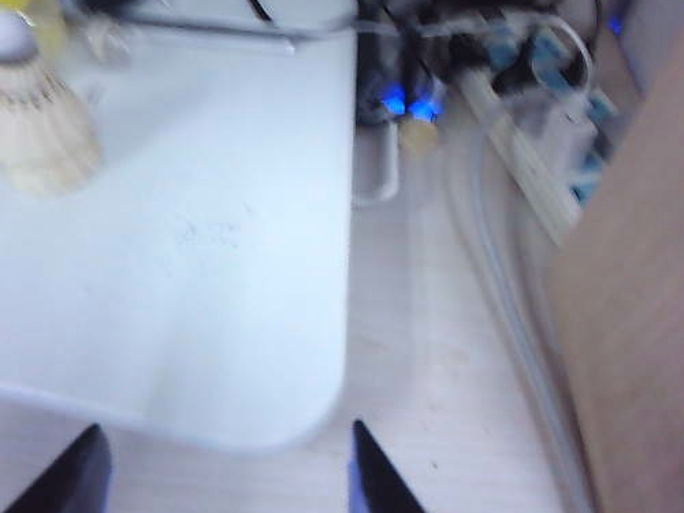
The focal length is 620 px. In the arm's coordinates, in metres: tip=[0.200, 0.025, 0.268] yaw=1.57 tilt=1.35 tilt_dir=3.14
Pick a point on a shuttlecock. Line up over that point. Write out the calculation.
Shuttlecock: pixel (40, 134)
Spot straight below the gripper: below the picture
Offset right in the picture ≈ -0.143 m
Offset up in the picture ≈ 0.240 m
Picture right, in the arm's axes = (cos(yaw), sin(yaw)) = (cos(1.57), sin(1.57)) = (0.001, 1.000)
Picture up, in the arm's axes = (-sin(yaw), cos(yaw)) = (-1.000, 0.001)
Move = offset right × picture right + offset up × picture up = -0.143 × (0.001, 1.000) + 0.240 × (-1.000, 0.001) = (-0.240, -0.143) m
Target = tip + move = (0.200, 0.025) + (-0.240, -0.143) = (-0.040, -0.118) m
Length of the move = √((-0.240)² + (-0.143)²) = 0.279 m
Already lined up (within 0.02 m)? 0.279 ≥ 0.02, so no
